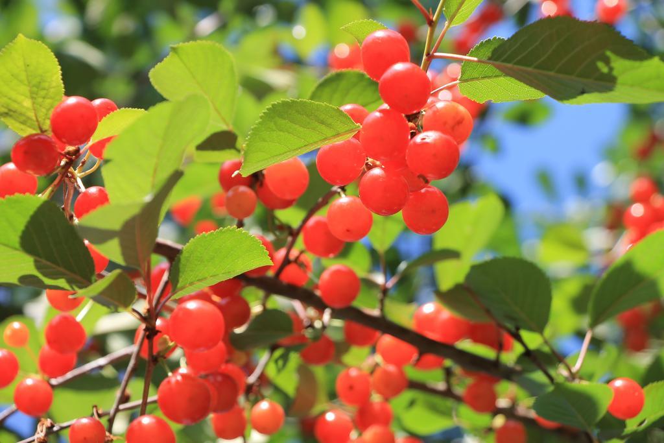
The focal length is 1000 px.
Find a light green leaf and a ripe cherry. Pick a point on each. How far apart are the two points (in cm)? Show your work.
Light green leaf: at (294, 132), depth ≈ 22.3 cm
Ripe cherry: at (196, 325), depth ≈ 23.5 cm
Difference in the image plane ≈ 5.0 cm
Depth difference = 23.5 - 22.3 = 1.2 cm
Total distance = √(difference in the image plane² + depth difference²) = √(5.0² + 1.2²) = 5.1 cm
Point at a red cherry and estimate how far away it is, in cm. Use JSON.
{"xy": [184, 398], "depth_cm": 23.8}
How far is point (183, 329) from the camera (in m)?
0.235
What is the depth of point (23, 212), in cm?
21.5
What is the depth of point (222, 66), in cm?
27.1
